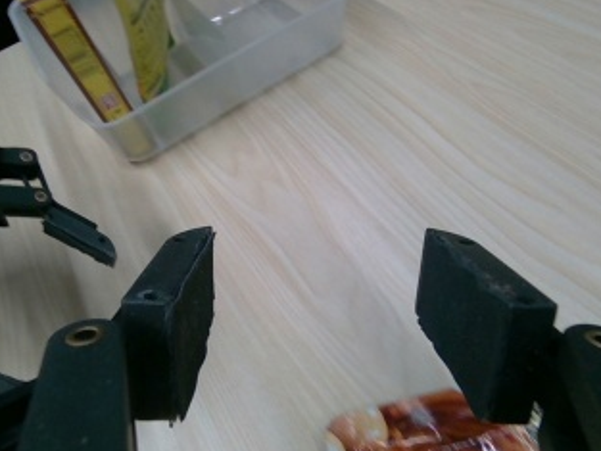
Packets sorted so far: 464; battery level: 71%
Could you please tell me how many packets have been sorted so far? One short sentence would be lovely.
So far, 464 packets have been sorted.
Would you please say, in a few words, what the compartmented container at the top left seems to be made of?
Translucent plastic
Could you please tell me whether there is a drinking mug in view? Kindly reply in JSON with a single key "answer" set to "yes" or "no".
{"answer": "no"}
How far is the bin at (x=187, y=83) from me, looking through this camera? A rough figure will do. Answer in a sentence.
The estimated depth of the bin at (x=187, y=83) from the camera is 11 in.
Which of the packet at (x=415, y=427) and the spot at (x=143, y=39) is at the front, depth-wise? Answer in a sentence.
Of the spot at (x=143, y=39) and the packet at (x=415, y=427), the one nearer the lens is the packet.
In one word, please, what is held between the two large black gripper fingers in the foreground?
Nothing
